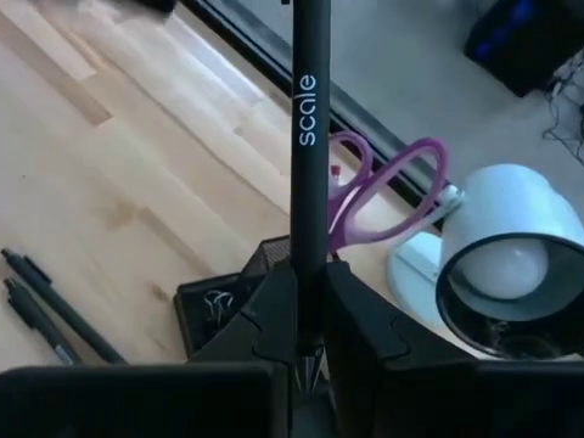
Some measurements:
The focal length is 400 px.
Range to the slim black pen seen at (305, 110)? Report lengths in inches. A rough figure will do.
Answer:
Around 4 in.
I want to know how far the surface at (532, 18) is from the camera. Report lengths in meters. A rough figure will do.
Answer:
Around 2.08 m.
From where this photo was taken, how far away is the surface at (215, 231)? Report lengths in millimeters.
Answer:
Around 380 mm.
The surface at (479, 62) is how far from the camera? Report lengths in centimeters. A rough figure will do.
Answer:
Around 236 cm.
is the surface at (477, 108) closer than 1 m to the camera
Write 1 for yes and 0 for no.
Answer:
0
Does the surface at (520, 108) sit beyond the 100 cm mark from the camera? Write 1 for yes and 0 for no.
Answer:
1
